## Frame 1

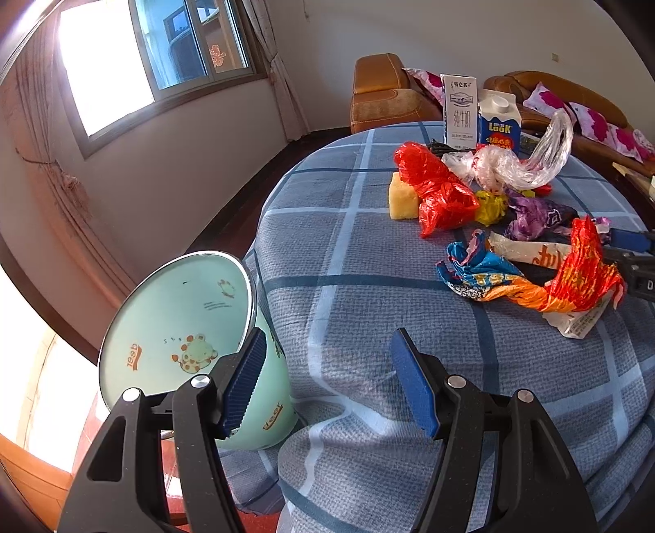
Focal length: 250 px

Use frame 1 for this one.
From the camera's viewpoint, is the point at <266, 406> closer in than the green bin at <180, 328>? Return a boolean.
True
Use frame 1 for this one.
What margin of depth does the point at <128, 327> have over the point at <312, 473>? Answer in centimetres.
Around 11.1 cm.
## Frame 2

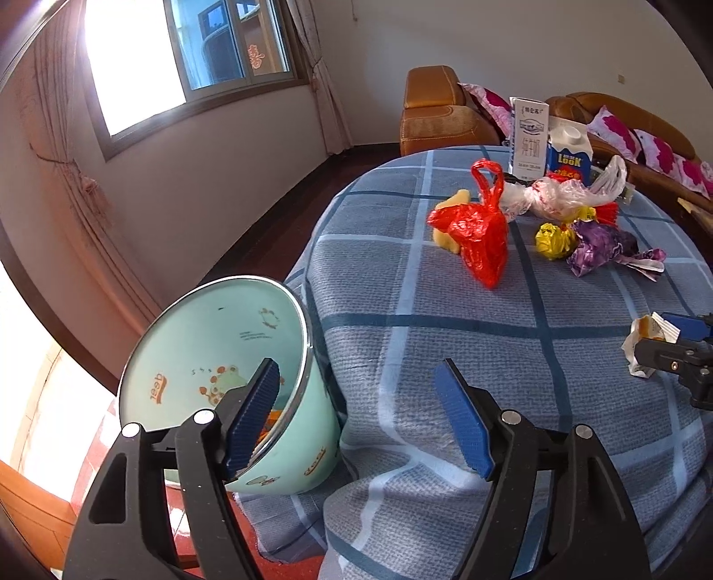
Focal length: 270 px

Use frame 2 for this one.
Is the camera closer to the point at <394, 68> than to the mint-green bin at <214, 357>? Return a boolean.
False
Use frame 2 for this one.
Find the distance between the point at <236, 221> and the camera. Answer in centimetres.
Around 143.4 cm.
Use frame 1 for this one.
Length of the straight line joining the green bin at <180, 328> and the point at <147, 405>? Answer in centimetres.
Around 31.4 cm.
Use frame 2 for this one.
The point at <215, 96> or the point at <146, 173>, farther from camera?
The point at <215, 96>.
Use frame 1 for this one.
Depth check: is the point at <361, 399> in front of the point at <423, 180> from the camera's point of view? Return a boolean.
True
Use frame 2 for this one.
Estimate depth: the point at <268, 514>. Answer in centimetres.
Around 27.4 cm.
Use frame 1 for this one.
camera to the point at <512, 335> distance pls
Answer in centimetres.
Around 12.3 cm.
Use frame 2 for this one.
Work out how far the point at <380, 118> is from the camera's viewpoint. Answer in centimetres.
Around 221.3 cm.
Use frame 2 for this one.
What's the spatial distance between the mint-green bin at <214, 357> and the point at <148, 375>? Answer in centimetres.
Around 10.3 cm.
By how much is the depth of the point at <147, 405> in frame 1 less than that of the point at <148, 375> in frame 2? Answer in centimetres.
17.7 cm.
